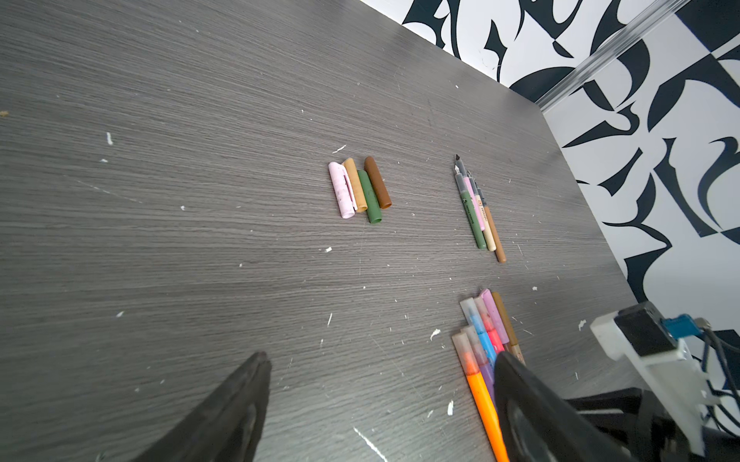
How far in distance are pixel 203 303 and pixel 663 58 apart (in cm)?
98.5

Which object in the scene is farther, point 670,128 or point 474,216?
point 670,128

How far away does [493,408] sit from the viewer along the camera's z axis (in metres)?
0.25

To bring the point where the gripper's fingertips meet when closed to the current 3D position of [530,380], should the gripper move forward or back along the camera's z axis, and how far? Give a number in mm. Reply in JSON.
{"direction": "back", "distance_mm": 17}

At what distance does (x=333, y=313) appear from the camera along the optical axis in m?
0.22

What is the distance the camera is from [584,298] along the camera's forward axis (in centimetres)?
45.0

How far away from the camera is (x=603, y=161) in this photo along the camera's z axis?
68.9cm

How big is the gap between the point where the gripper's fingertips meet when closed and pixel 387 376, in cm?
14.9

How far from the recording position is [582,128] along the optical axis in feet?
2.41

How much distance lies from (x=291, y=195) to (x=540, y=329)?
360mm

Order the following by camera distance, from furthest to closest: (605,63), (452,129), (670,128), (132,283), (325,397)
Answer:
(605,63)
(670,128)
(452,129)
(325,397)
(132,283)

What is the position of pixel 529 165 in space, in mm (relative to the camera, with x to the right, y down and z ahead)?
(325, -111, 563)

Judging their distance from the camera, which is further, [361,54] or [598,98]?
[598,98]

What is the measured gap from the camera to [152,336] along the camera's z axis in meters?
0.16

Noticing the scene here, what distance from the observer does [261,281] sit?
20.3 cm

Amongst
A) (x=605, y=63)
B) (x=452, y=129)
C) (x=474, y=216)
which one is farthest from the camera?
(x=605, y=63)

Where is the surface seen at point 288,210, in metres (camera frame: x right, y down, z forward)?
(-0.084, -0.009, 0.237)

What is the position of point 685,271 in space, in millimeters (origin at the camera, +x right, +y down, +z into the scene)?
(656, 104, 554)

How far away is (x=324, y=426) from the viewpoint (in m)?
0.18

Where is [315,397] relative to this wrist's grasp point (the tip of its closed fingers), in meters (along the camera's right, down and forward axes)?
(-0.047, 0.071, 0.096)

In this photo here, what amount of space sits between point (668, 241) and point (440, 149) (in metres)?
0.59

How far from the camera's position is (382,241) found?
279mm

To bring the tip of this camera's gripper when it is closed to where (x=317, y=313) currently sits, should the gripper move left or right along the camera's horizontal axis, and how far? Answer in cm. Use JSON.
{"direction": "left", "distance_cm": 5.1}

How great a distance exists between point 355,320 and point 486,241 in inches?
8.99

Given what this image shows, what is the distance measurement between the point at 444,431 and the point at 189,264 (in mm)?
245

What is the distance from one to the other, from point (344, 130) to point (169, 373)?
26.3 centimetres

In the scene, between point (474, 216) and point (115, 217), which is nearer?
point (115, 217)
